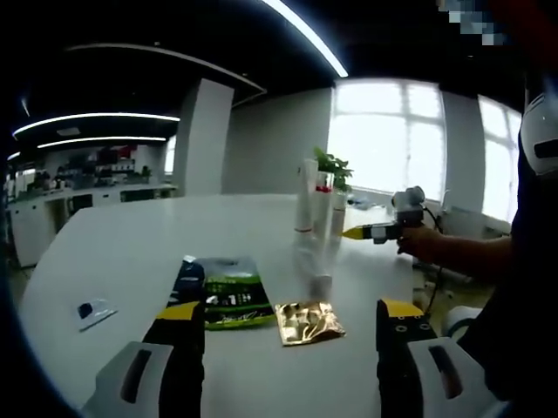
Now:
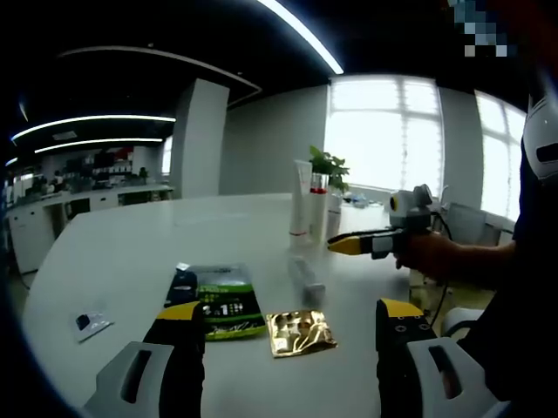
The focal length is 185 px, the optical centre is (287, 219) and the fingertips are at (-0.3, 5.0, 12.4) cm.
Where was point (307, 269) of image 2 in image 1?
[314, 261]
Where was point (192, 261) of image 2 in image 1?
[198, 254]
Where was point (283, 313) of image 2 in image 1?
[291, 304]
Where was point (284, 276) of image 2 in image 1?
[291, 268]
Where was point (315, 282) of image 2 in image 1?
[322, 273]
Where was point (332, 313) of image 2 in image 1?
[340, 303]
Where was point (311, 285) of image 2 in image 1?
[319, 275]
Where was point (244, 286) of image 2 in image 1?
[251, 277]
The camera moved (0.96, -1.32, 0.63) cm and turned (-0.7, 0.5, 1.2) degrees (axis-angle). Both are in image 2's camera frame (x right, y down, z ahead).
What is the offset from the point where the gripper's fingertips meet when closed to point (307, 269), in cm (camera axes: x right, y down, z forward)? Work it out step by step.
In image 1: (314, 261)
Lens distortion: too large to triangulate
Depth ≈ 24.9 cm
Right of the camera ≈ 2.8 cm
Down from the camera ≈ 7.0 cm
From the fingertips = (right, down, depth) - fingertips = (2.8, 7.0, 24.9) - (-0.3, 5.0, 12.4) = (3.1, 2.0, 12.5) cm
Would closing now pinch that exact spot? no
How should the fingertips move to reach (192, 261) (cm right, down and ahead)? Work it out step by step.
In image 1: (198, 254)
Lens distortion: too large to triangulate
Depth ≈ 28.9 cm
Right of the camera ≈ -16.8 cm
Down from the camera ≈ 7.4 cm
From the fingertips = (right, down, depth) - fingertips = (-16.8, 7.4, 28.9) - (-0.3, 5.0, 12.4) = (-16.5, 2.4, 16.5) cm
Would closing now pinch that exact spot? no
